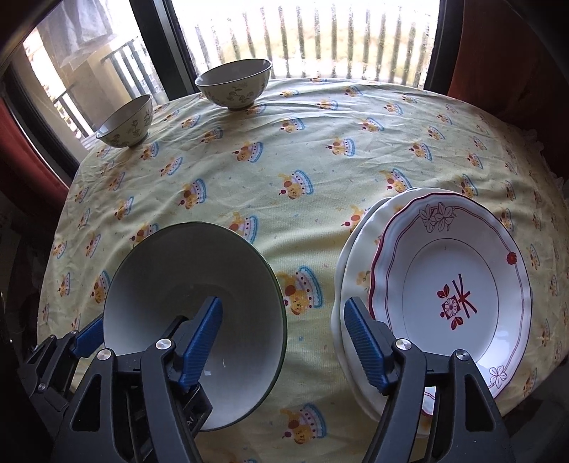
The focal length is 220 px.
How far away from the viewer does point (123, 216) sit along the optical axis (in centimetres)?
23.7

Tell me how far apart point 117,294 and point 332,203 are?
20.5 centimetres

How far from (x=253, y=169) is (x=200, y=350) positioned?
210mm

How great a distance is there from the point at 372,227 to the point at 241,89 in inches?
10.34

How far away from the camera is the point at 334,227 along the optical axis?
0.198 meters

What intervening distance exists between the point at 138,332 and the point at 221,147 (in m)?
0.242

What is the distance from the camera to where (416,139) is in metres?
0.251

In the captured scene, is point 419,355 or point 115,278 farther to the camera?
point 115,278

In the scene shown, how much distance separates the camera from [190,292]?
146 millimetres

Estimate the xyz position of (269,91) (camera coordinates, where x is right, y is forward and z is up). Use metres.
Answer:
(-0.024, 0.333, 0.281)

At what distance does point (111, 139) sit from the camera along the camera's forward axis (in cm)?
25.3

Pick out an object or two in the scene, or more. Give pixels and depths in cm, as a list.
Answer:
- red-patterned white plate [458, 285]: 13.8 cm
- plain cream plate [355, 271]: 13.9 cm

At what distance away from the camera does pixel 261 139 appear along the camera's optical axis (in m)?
0.267

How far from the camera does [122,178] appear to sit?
275 millimetres

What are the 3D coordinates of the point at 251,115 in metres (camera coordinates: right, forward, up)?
(-0.049, 0.300, 0.202)

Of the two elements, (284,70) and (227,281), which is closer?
(227,281)

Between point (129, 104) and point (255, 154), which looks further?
point (129, 104)

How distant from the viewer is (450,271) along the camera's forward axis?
14.4 cm
